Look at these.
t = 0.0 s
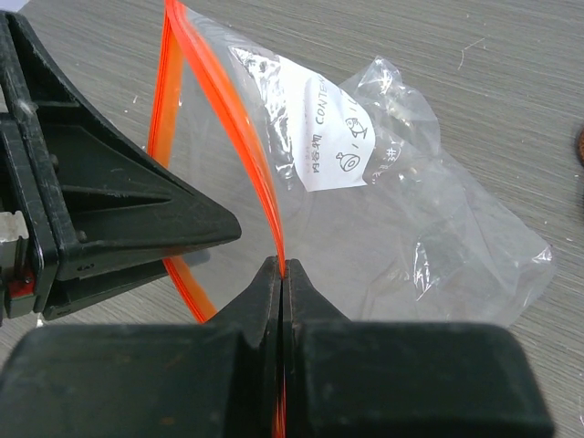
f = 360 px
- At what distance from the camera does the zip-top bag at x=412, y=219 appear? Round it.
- approximately 31 cm
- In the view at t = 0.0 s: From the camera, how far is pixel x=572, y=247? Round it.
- approximately 29 cm
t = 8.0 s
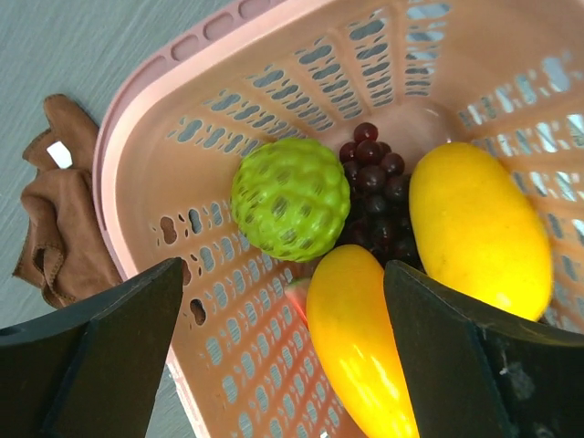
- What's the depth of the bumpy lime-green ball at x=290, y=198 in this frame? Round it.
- approximately 19 cm
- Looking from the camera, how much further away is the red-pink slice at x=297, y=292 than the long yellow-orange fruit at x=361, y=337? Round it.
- approximately 5 cm
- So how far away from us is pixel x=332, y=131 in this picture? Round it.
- approximately 27 cm
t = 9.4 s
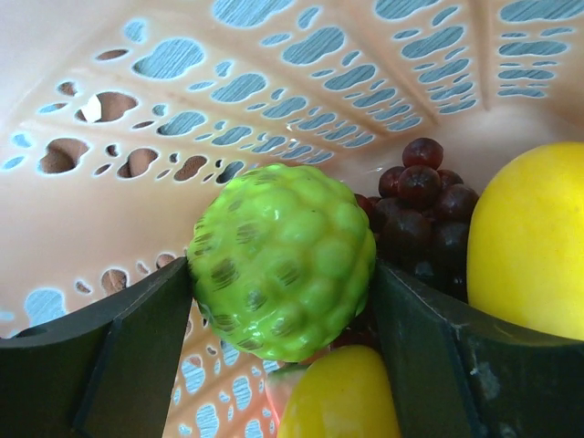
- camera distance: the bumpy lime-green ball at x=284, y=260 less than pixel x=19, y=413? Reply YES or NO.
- NO
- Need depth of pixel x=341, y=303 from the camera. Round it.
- approximately 12 cm
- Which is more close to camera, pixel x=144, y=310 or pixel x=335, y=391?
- pixel x=144, y=310
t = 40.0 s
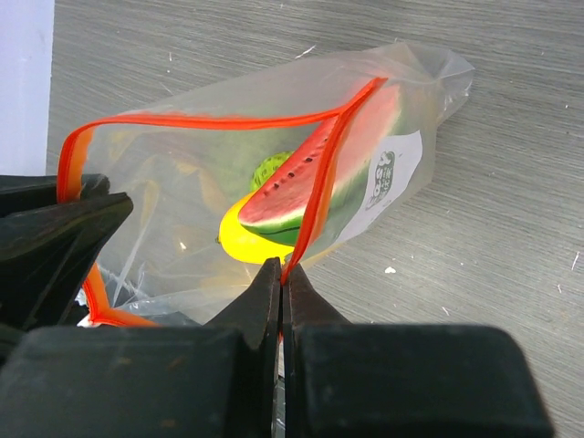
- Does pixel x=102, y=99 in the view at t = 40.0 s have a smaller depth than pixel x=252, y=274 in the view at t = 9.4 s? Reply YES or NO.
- NO
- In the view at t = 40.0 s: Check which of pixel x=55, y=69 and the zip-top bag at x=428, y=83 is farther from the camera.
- pixel x=55, y=69
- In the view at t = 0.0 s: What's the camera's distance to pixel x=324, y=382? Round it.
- approximately 3 cm
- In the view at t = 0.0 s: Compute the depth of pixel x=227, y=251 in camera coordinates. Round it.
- approximately 32 cm
